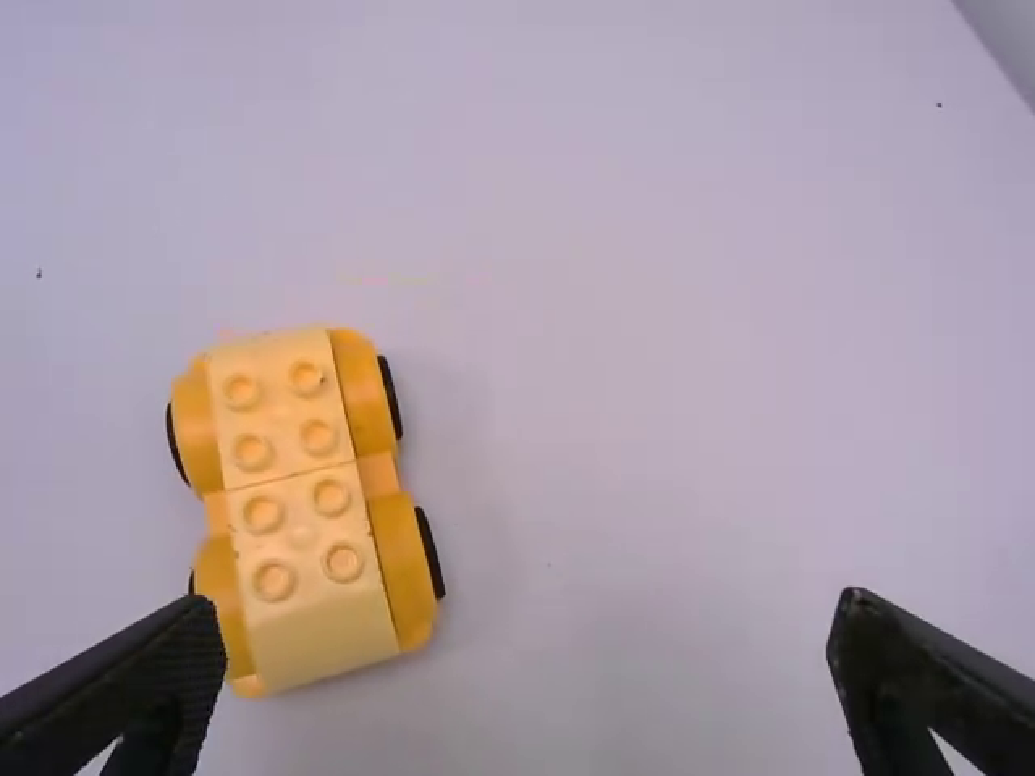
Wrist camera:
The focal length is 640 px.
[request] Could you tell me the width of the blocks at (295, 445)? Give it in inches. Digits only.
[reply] 2.0
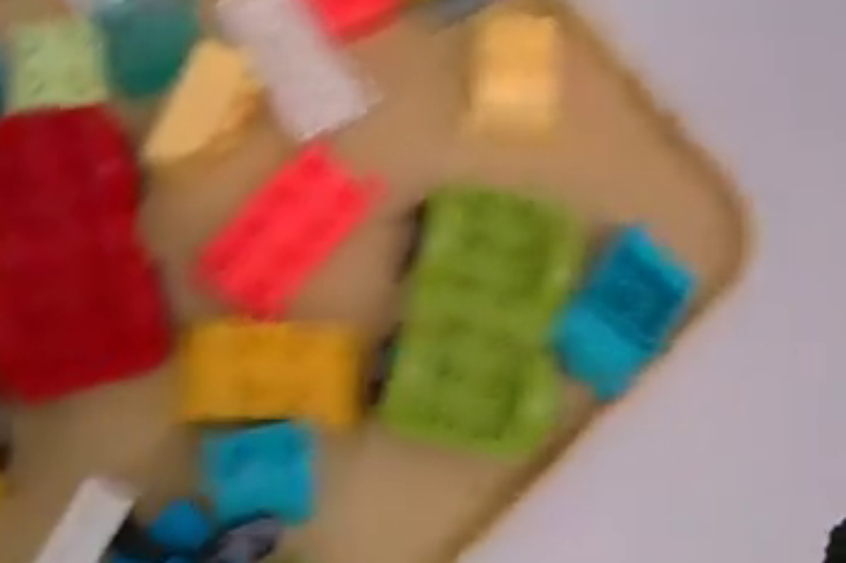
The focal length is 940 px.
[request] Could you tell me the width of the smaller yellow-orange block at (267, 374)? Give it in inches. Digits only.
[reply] 1.3
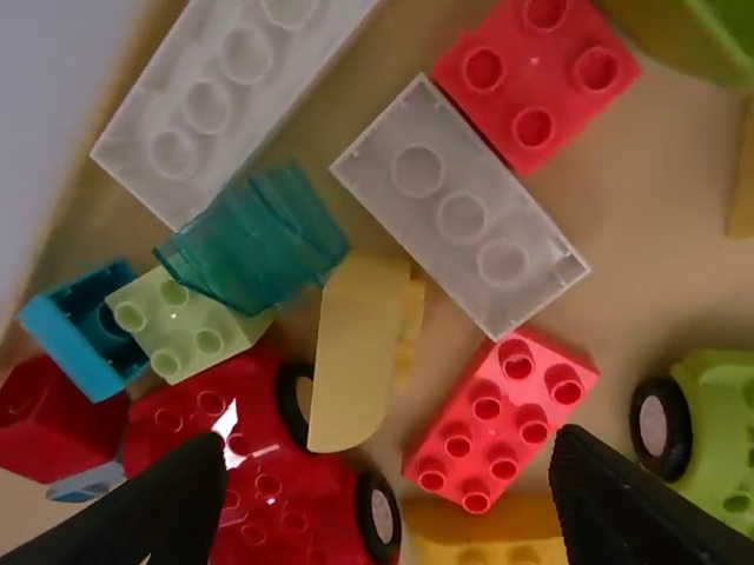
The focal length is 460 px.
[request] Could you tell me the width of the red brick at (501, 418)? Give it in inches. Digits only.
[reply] 1.3
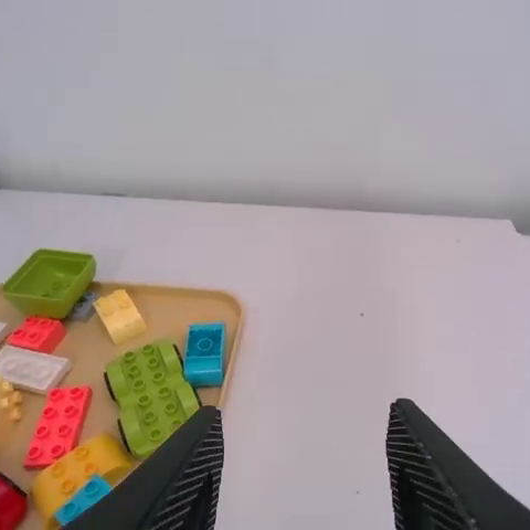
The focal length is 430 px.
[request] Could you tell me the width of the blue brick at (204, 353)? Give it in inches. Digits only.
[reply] 1.3
